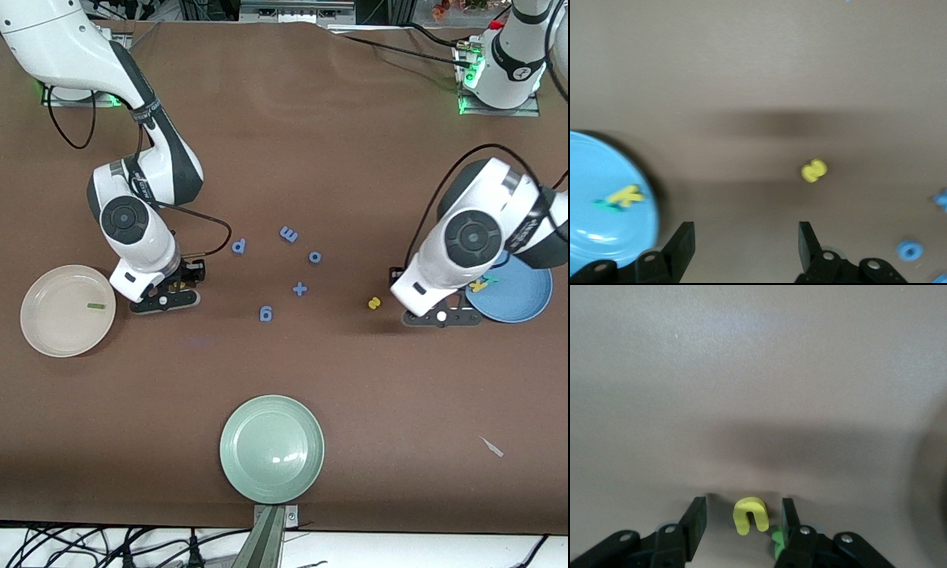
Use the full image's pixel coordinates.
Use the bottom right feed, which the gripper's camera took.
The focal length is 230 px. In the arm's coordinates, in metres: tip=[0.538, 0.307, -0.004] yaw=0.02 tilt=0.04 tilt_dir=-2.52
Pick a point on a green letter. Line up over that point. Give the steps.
Green letter: pixel (777, 541)
Going straight down, the gripper lands at: (745, 510)
Error right in the picture ~ 0.024 m
Error up in the picture ~ -0.021 m
Picture right, in the arm's axes = (cos(yaw), sin(yaw)) = (cos(0.02), sin(0.02)) = (1.000, 0.020)
Picture up, in the arm's axes = (-sin(yaw), cos(yaw)) = (-0.020, 1.000)
Move = error right * picture right + error up * picture up = 0.024 * (1.000, 0.020) + (-0.021) * (-0.020, 1.000) = (0.024, -0.021) m
Goal = tip + move = (0.538, 0.307) + (0.024, -0.021) = (0.562, 0.286) m
Length of the move = sqrt(0.024**2 + (-0.021)**2) = 0.032 m
Lined up to begin with (within 0.02 m)? 0.032 >= 0.02, so no
